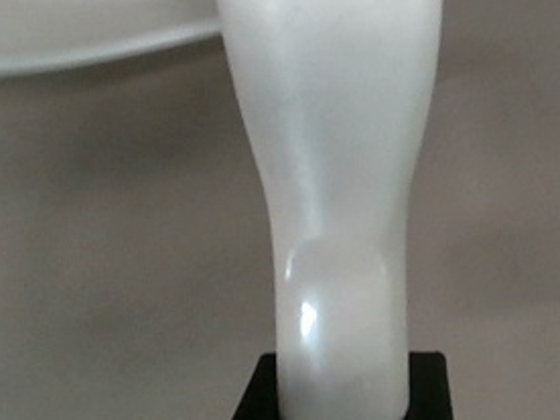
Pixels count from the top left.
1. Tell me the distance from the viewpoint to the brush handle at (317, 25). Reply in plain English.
About 0.123 m from the camera.
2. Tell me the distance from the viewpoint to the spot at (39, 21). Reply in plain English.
About 0.199 m from the camera.
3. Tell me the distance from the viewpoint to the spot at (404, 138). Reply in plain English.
About 0.132 m from the camera.
